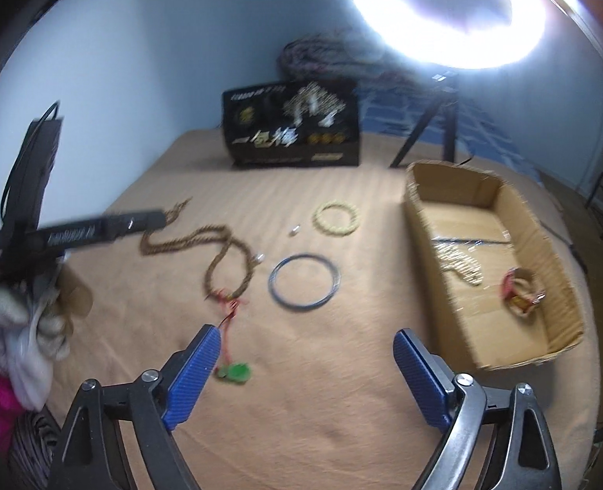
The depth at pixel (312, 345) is 202 mm.
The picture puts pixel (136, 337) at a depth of 218 mm.
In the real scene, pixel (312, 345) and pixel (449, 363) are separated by 122 mm, point to point.
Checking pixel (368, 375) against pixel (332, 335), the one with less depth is pixel (368, 375).
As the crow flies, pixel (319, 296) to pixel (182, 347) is 152 mm.
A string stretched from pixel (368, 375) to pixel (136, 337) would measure 255 mm.
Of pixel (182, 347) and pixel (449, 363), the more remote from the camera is pixel (182, 347).
